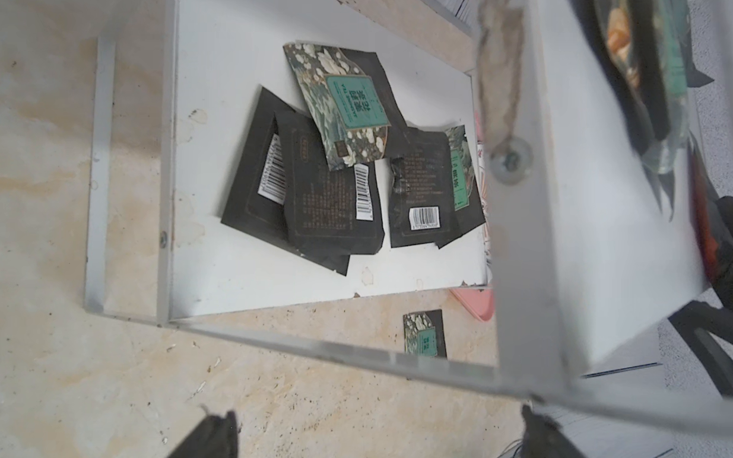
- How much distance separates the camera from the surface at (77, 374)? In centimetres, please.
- 28.7 cm.
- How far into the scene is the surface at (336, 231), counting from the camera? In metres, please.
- 0.244 m.
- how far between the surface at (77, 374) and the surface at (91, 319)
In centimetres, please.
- 3.5 cm.
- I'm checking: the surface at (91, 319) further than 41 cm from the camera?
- Nope.
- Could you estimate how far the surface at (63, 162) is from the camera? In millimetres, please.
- 288 mm.
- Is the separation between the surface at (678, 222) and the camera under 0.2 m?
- Yep.
